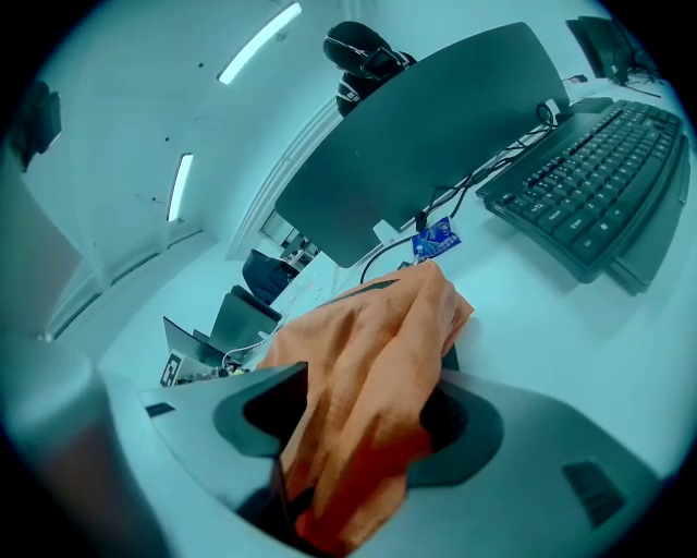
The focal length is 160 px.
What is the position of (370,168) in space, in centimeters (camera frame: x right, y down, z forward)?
(3.9, -21.5, 27.4)

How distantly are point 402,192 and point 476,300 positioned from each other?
250mm

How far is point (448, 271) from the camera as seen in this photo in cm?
19.9

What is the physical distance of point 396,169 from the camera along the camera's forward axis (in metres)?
0.271

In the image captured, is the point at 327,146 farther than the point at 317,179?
No

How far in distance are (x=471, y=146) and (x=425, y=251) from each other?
0.799 feet

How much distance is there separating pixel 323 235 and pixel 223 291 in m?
3.477

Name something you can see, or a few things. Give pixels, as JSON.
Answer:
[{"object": "dark monitor", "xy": [426, 131]}]

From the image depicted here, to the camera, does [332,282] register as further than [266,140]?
No

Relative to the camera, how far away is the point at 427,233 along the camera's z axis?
0.827 ft

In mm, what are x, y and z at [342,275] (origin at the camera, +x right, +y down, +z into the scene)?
(-22, -20, 468)

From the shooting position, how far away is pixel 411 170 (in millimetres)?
269

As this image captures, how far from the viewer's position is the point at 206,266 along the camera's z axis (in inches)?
109.11

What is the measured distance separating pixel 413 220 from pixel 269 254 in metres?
4.029

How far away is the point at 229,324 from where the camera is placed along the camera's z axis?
0.630m

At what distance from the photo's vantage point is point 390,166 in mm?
269

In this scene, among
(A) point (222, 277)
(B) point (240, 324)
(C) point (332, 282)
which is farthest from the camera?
(A) point (222, 277)

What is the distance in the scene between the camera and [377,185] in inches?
11.56
